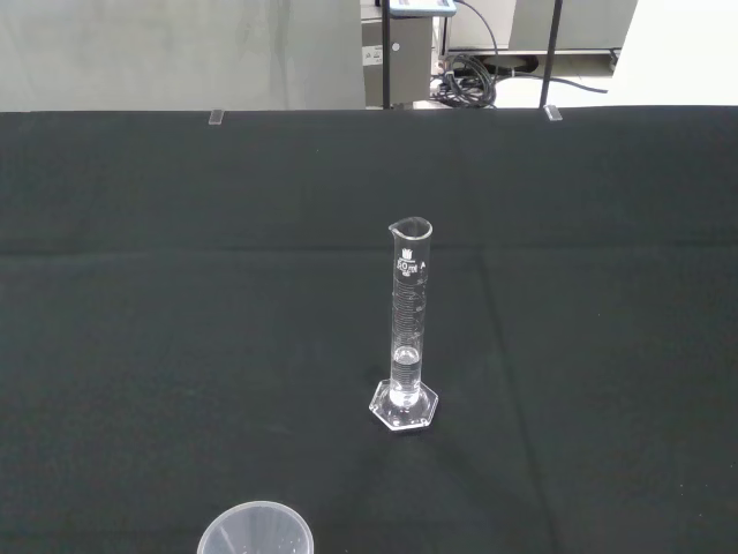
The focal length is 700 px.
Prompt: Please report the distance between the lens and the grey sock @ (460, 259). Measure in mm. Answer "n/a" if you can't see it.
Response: n/a

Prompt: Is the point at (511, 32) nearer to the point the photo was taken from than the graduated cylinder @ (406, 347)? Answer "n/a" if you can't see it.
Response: no

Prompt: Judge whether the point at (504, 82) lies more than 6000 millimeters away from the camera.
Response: no

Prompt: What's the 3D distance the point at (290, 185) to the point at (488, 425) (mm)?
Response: 429 millimeters

